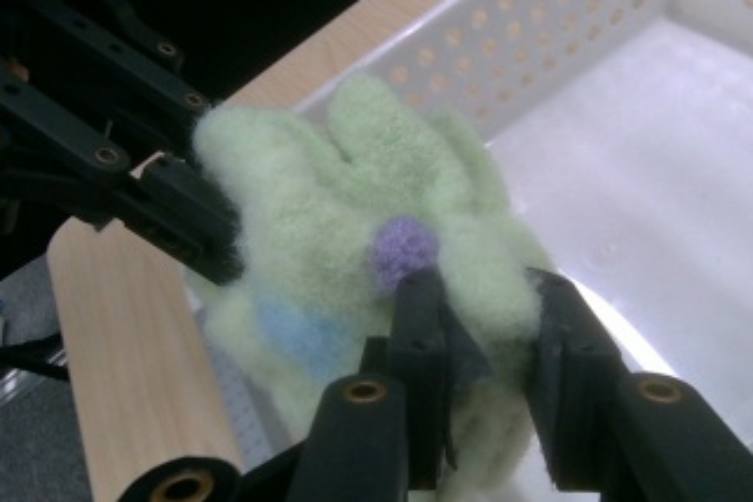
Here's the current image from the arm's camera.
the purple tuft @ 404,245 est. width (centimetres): 1.3
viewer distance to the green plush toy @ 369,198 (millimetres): 104
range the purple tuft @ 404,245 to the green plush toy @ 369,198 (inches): 0.6
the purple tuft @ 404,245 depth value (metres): 0.094
